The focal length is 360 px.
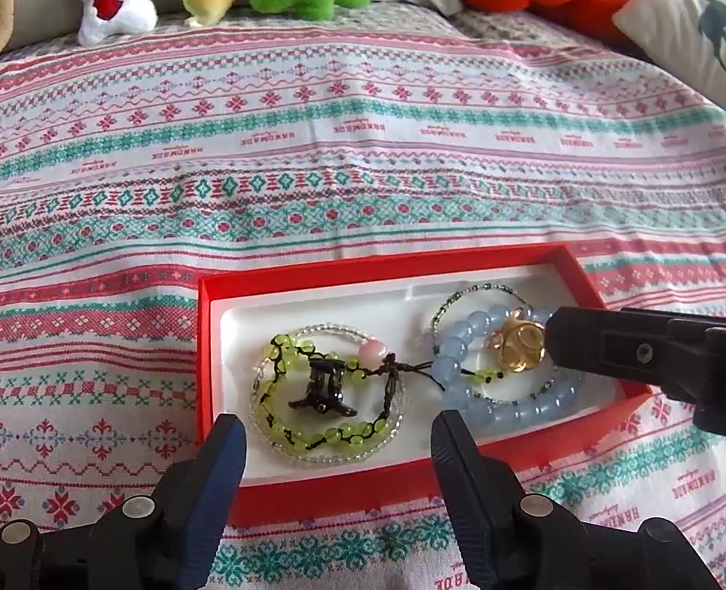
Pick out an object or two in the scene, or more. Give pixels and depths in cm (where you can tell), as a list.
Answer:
- blue bead bracelet (513, 411)
- black clip (322, 387): 15.5 cm
- red box (213, 355): 16.6 cm
- green bead bracelet (283, 379)

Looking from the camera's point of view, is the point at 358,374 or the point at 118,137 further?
the point at 118,137

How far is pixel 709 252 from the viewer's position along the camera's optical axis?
0.302 m

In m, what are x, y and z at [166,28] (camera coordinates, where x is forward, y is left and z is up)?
(0.454, 0.258, 0.359)

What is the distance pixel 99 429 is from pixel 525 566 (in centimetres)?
18.0

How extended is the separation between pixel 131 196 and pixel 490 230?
23.9 centimetres

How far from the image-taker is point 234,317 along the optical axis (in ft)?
0.592

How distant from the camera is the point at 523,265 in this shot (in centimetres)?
21.3

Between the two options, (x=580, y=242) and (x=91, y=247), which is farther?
(x=580, y=242)

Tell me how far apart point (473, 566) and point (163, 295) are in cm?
19.9

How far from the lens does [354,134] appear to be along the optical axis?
322mm

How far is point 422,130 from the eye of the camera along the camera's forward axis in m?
0.340

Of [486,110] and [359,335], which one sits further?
[486,110]

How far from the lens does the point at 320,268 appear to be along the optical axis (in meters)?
0.186

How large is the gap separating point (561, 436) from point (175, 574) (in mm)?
147

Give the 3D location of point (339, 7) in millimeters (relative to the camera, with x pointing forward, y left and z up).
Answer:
(536, 29, 423)

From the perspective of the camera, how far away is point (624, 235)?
0.295m

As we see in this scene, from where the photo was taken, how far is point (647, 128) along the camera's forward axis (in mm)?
382
